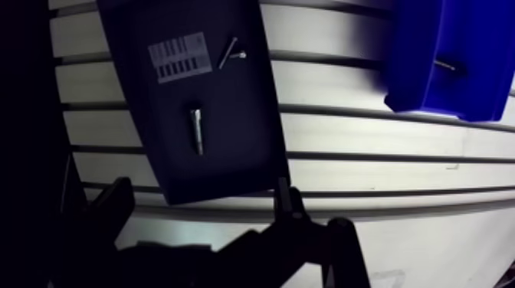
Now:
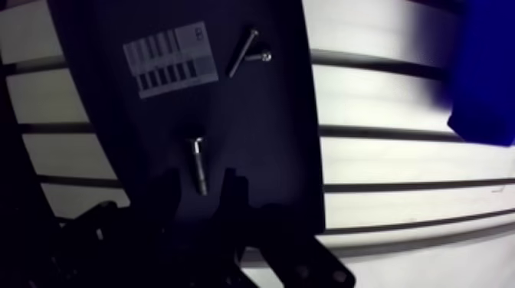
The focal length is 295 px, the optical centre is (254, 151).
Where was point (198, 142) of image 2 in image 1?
[198, 111]
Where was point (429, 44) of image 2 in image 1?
[366, 43]
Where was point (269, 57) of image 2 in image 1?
[244, 55]
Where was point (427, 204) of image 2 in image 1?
[383, 175]
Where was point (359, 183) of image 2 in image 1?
[320, 153]
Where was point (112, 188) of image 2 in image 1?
[131, 154]
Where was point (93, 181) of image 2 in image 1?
[116, 149]
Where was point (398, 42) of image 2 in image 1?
[340, 43]
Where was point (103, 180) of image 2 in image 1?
[124, 148]
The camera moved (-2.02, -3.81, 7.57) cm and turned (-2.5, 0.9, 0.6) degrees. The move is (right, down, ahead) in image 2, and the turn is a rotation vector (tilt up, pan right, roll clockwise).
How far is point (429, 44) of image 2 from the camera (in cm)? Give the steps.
Same point in image 1: (366, 43)
Lens distortion: too large to triangulate
Depth: about 16.1 cm
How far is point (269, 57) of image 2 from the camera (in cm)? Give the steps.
Same point in image 1: (244, 55)
Lens distortion: small
Corrected for the turn = (244, 55) rotated by (2.5, -0.9, -0.6) degrees = (238, 41)
Shift in x = 238 - 269 = -31 px
Pixels from centre = 238 - 254 = -16 px
Depth = (focal length * move right - pixels from centre * move ahead) / shift = (295 * (-2.02) - (-16) * 7.57) / (-31) = (-595.9 - (-121.12)) / (-31) = -474.78 / (-31) = 15.3 cm
